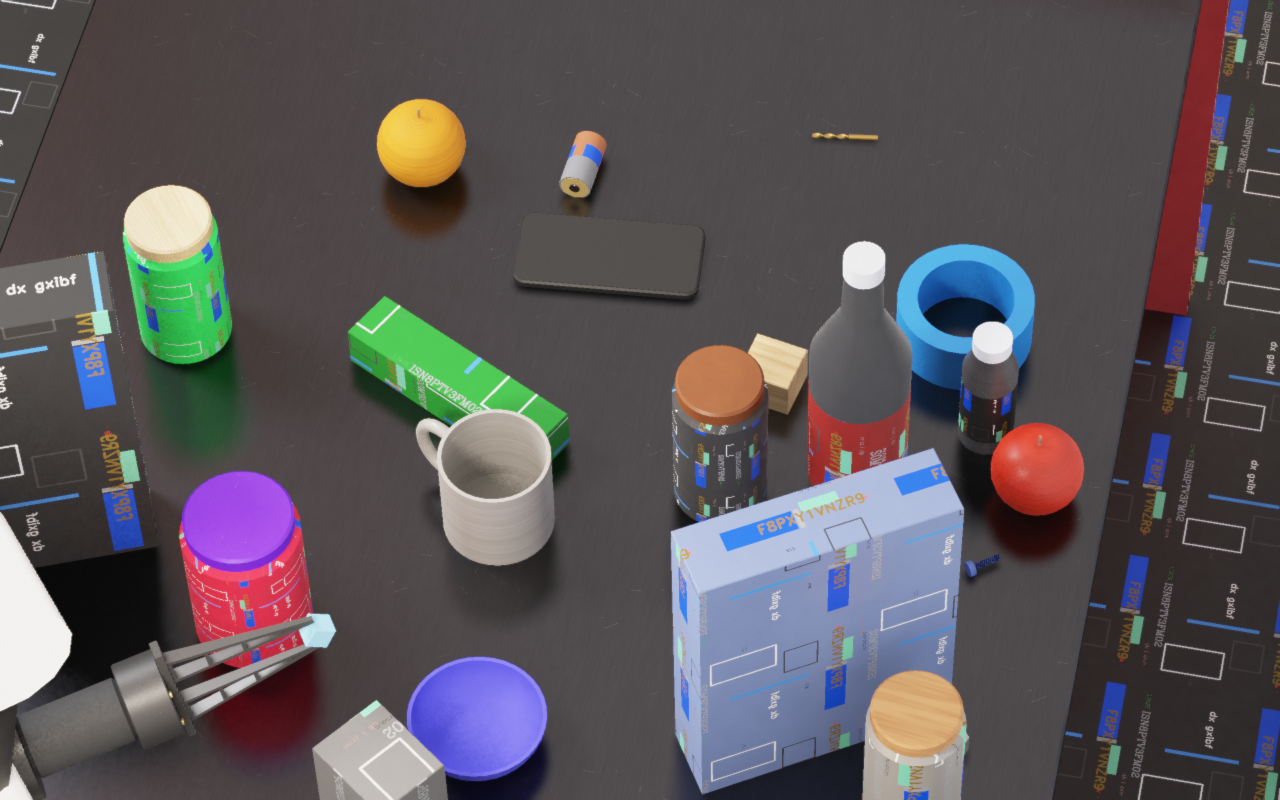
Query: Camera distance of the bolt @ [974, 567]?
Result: 3.36 meters
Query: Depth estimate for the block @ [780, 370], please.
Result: 3.44 meters
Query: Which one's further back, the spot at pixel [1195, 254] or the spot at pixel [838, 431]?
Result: The spot at pixel [1195, 254]
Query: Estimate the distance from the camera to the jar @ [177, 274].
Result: 3.40 meters
